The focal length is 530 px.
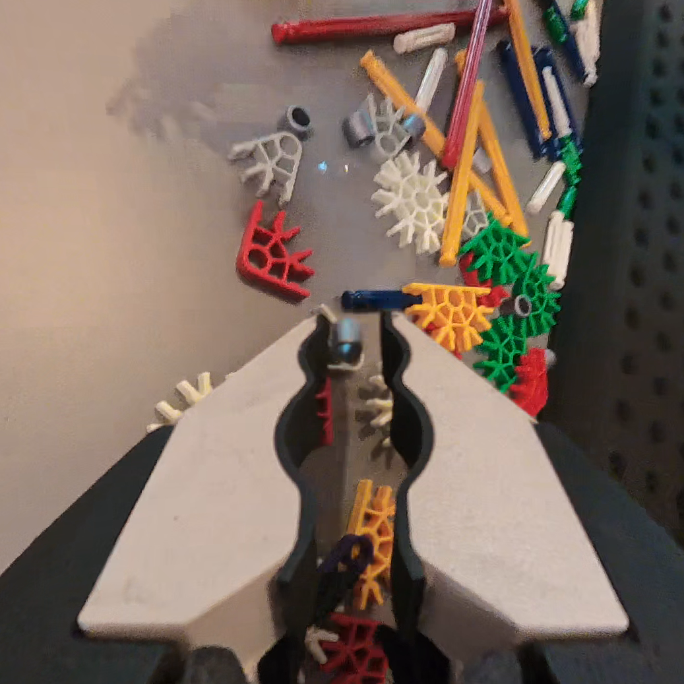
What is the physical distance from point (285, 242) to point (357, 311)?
0.033m

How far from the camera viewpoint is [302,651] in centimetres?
14.4

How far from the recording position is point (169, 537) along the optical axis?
0.073 m

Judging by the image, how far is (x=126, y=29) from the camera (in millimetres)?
164

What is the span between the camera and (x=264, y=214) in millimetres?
173

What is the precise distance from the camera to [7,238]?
13.6cm

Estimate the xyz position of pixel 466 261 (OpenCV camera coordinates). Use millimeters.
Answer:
(49, -30, 209)

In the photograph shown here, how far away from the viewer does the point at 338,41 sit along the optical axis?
205 mm

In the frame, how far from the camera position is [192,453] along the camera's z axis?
8.8cm

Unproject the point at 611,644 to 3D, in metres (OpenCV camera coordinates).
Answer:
(0.031, 0.035, 0.058)

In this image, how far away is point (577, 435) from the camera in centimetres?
20.5

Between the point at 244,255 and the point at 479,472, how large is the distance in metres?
0.103

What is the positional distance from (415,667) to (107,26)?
212mm

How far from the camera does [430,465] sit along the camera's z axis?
3.31 inches

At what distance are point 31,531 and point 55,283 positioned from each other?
0.061 meters

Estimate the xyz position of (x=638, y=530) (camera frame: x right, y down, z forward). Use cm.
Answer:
(4.2, 2.7, 7.2)
